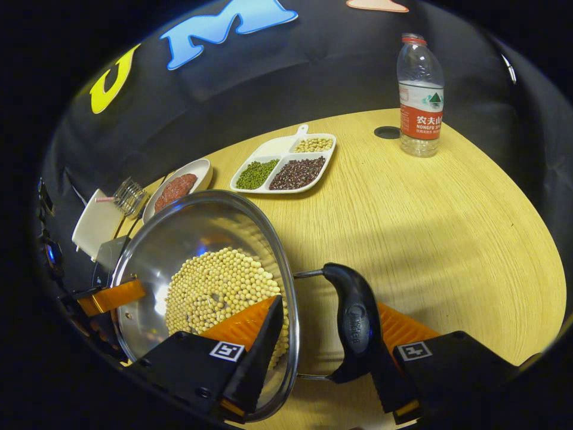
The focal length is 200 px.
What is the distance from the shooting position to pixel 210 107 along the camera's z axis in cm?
41.4

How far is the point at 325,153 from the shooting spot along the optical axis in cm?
26.4

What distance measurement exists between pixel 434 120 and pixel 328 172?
0.174 metres

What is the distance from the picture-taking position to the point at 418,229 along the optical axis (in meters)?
0.152

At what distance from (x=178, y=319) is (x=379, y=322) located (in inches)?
9.20

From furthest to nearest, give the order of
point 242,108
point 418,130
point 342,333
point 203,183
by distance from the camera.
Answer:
point 242,108, point 203,183, point 418,130, point 342,333

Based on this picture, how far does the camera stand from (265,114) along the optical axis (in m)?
0.430

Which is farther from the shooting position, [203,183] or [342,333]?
[203,183]

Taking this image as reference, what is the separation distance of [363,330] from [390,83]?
0.534m

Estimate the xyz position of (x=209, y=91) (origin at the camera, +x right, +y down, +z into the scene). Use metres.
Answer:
(-0.221, -0.361, 0.374)

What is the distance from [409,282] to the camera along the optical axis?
0.408 ft

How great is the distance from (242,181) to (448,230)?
293 millimetres

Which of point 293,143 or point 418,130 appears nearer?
point 418,130

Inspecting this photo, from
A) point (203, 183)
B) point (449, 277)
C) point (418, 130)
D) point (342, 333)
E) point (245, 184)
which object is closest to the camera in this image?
point (342, 333)

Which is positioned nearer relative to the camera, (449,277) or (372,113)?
(449,277)

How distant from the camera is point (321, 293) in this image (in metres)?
0.151

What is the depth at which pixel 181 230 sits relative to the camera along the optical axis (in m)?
0.221

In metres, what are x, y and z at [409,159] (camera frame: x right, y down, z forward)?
(0.170, -0.093, 0.219)

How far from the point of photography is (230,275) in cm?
19.9

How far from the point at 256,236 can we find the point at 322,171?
0.419 ft

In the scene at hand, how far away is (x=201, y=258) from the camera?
0.753ft

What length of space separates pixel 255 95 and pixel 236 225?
399 millimetres

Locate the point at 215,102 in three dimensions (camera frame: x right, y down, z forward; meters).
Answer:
(-0.203, -0.333, 0.402)
